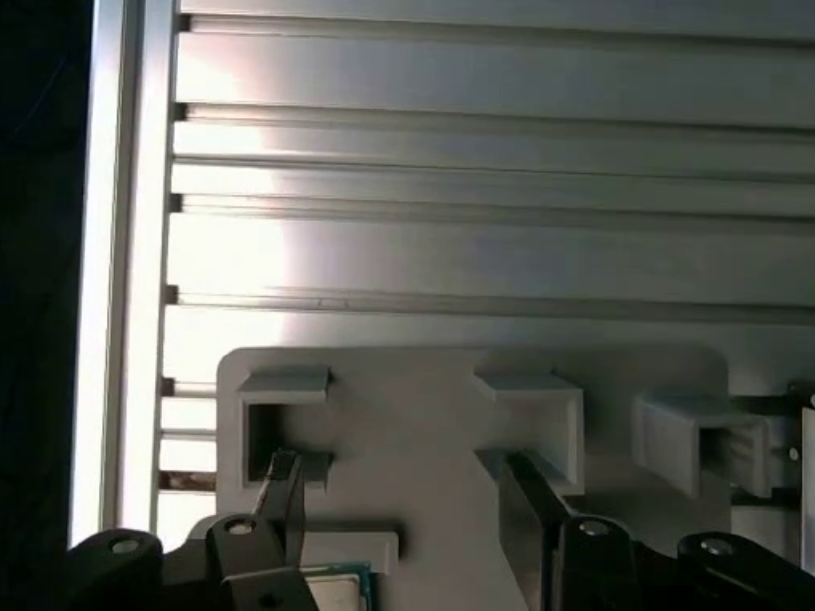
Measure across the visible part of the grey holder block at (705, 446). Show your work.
Real size ~ 5.1 cm
Edge pixels: (633, 446), (769, 446)
Size in the image = 769 - 633 = 136 px
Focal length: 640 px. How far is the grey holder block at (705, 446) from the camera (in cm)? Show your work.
Distance from the camera = focal length * real size / size in the image = 640 * 5.1 / 136 = 24.0 cm
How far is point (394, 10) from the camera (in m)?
0.278
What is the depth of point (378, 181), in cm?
27.6
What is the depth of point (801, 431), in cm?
26.8
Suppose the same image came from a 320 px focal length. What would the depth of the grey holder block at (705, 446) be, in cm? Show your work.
Distance from the camera = focal length * real size / size in the image = 320 * 5.1 / 136 = 12.0 cm
